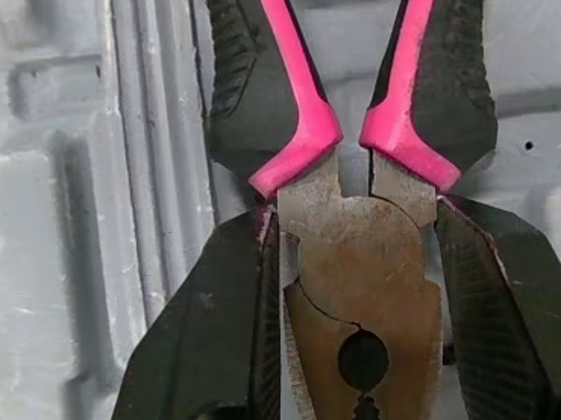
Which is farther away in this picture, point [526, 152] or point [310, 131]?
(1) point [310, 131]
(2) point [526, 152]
2
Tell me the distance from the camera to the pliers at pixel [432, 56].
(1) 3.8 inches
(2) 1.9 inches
1
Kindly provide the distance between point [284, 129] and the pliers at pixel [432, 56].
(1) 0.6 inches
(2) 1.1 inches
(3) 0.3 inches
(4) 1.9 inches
2
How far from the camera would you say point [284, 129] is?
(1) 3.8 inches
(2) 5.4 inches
1
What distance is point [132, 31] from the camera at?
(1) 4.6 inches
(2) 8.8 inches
1
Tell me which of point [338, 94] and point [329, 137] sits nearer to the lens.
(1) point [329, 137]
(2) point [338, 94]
1
